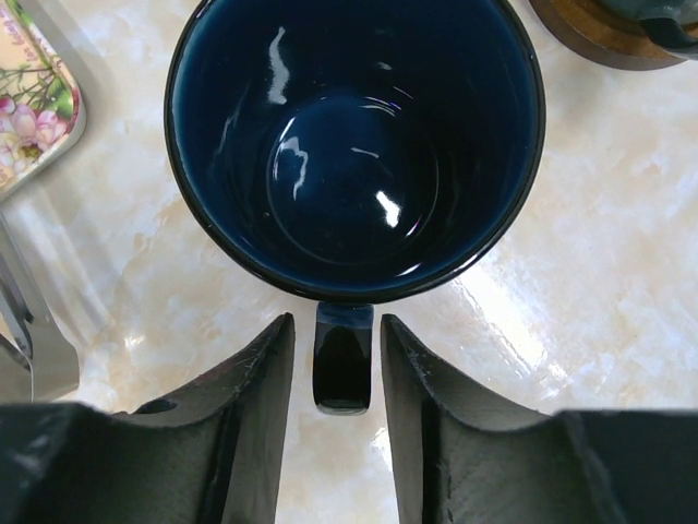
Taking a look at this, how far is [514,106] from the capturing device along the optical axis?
10.6 centimetres

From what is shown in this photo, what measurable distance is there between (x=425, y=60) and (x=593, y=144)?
0.110 m

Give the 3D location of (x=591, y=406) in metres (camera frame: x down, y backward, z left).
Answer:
(0.064, -0.191, -0.110)

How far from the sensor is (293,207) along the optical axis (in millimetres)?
158

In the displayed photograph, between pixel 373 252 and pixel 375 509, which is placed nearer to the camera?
pixel 373 252

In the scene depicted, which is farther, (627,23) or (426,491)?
(627,23)

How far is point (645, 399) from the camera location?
19.1 cm

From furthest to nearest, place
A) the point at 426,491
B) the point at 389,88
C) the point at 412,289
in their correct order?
the point at 389,88
the point at 412,289
the point at 426,491

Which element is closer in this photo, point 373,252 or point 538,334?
point 373,252

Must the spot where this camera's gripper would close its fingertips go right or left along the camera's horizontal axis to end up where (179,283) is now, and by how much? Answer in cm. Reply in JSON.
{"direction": "left", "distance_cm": 7.3}

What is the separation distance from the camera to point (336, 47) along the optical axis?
0.428 ft

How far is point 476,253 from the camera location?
0.102m

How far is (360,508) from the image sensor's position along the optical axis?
7.52 inches

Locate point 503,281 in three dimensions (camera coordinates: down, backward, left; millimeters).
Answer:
(7, -191, -69)

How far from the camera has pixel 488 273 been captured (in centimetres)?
19.1

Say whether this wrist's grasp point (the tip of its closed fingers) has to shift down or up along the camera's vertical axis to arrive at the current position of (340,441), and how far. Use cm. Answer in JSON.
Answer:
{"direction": "down", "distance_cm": 5.9}

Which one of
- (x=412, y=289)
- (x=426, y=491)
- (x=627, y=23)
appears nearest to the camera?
(x=426, y=491)

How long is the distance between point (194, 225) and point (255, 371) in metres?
0.119

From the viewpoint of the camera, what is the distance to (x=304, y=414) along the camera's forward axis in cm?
19.2

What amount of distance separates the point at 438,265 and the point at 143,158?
153 mm

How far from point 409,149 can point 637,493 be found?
0.137 meters

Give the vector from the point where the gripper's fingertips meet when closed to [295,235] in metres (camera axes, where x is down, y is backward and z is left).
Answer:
(-0.031, -0.009, 0.016)

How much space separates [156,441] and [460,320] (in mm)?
164

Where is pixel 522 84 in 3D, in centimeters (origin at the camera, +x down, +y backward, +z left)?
(-4.4, -10.2, -4.2)

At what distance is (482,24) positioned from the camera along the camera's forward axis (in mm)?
104

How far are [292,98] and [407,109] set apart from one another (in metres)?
0.039

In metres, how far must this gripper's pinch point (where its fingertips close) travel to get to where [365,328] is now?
0.040
